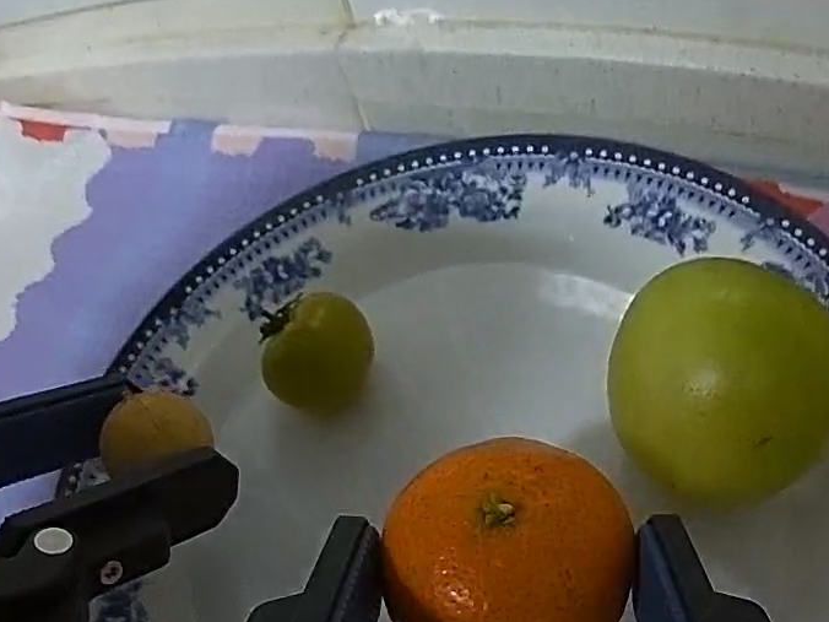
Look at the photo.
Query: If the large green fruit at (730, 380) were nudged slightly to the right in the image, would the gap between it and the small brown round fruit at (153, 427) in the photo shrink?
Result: no
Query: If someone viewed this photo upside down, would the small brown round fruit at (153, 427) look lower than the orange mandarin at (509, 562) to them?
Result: yes
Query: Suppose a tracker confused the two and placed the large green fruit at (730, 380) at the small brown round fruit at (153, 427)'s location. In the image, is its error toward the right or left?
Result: left
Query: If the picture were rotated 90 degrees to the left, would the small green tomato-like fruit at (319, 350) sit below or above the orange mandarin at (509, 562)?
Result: below
